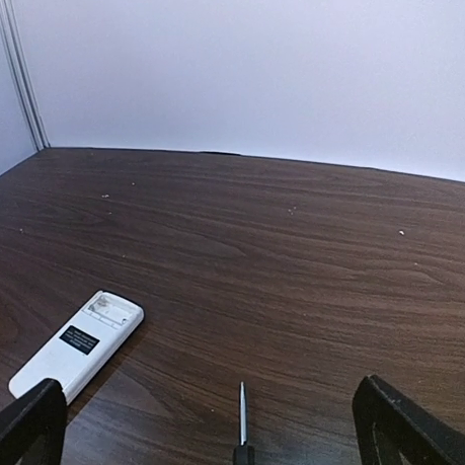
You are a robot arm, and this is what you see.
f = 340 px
> How far apart sideways are the gripper tips and the screwdriver near (244,452), and in what direction?
Right: 0.022 m.
> If we only count the gripper's forward direction, how far is the dark rectangular label near (73,335) from the fingertips?
0.138 m.
> need the TCP aimed at the screwdriver near (244,452), camera frame up or down?
Down.
> Estimate the straight-line distance from the gripper tips to the remote near (73,356).
0.193 m.
> What is the forward (approach-axis) distance from the jaw tips to the screwdriver near (244,452)?
0.044 m.
> I'm aiming for the dark rectangular label near (73,335): left or right from here?
Left.
